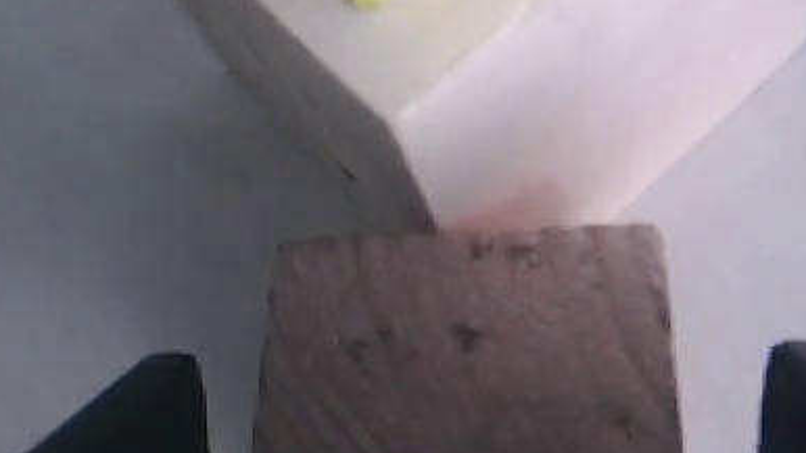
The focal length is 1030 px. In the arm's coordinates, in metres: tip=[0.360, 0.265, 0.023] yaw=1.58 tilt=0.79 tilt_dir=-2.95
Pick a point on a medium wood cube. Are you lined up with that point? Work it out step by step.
Medium wood cube: pixel (468, 451)
Spot straight below the gripper: (484, 428)
Gap right in the picture ≈ -0.001 m
Gap up in the picture ≈ -0.003 m
Picture right, in the arm's axes = (cos(yaw), sin(yaw)) = (cos(1.58), sin(1.58)) = (-0.009, 1.000)
Picture up, in the arm's axes = (-sin(yaw), cos(yaw)) = (-1.000, -0.009)
Move = gap right × picture right + gap up × picture up = -0.001 × (-0.009, 1.000) + (-0.003) × (-1.000, -0.009) = (0.003, -0.001) m
Goal = tip + move = (0.360, 0.265) + (0.003, -0.001) = (0.363, 0.264) m
Distance to move = √(0.003² + (-0.001)²) = 0.003 m
Lined up (within 0.02 m)? 0.003 < 0.02, so yes
